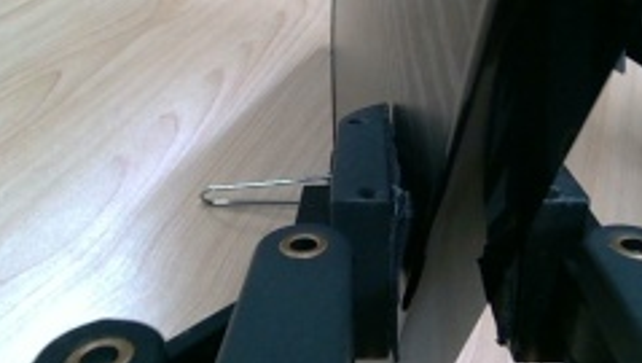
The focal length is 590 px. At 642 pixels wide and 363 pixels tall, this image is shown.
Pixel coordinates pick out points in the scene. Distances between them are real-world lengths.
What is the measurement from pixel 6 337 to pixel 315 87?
22.7cm

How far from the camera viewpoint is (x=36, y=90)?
0.322 m

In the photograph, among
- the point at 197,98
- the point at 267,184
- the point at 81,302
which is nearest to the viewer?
the point at 81,302

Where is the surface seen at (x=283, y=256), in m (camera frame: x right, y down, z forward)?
(-0.005, 0.009, 0.076)

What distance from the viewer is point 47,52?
1.112 ft

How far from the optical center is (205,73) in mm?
369

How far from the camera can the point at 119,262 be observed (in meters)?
0.284

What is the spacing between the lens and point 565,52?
5.8 centimetres

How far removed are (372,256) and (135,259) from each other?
226 millimetres

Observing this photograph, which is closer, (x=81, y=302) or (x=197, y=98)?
(x=81, y=302)

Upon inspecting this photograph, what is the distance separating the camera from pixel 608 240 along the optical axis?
74 millimetres

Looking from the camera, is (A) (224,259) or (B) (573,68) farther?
(A) (224,259)

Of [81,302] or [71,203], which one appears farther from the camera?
[71,203]

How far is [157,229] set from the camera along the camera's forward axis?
0.300 metres

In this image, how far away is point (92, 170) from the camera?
1.006ft

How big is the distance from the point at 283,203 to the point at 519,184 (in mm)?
266

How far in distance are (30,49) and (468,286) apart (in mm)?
322

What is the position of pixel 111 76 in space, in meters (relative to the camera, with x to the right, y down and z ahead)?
(-0.119, -0.061, 0.344)

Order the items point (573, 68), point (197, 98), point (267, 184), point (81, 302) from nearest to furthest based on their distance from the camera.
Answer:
1. point (573, 68)
2. point (81, 302)
3. point (267, 184)
4. point (197, 98)

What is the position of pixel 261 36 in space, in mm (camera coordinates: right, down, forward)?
(-40, -101, 405)

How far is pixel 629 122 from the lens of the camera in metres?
0.502

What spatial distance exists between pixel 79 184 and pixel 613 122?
1.404 feet
